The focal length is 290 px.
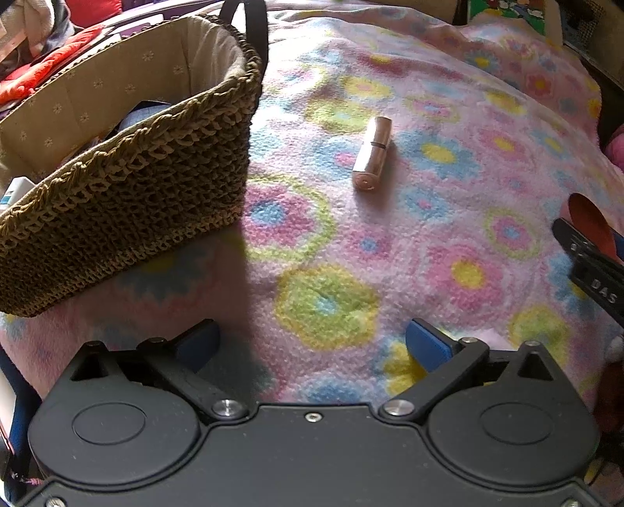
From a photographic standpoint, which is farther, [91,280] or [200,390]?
[91,280]

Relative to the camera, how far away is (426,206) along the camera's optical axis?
18.7cm

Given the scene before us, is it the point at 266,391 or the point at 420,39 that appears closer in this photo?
the point at 266,391

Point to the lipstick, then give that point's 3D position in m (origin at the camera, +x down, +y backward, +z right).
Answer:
(373, 154), at (-0.069, -0.190, 0.040)

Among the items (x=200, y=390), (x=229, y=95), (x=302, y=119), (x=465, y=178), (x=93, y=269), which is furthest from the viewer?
(x=302, y=119)

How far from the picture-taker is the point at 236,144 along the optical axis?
4.74 inches

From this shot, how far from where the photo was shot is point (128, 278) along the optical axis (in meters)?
0.153

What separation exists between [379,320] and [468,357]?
70 mm

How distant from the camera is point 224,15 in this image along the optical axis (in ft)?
0.468

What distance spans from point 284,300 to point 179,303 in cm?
6.0

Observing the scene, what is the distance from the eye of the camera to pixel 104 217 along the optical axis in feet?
0.346

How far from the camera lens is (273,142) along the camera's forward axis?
215mm

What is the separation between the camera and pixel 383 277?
0.162 m

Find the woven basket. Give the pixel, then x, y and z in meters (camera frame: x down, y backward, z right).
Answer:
(129, 187), at (-0.027, -0.100, -0.076)

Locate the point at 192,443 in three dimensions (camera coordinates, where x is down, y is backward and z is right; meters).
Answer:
(0.038, -0.046, -0.025)

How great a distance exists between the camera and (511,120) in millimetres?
250

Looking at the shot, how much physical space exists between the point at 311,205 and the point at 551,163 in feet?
0.852

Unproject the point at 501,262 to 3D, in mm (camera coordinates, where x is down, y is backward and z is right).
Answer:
(5, -167, 125)

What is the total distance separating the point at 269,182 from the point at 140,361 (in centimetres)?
14.4
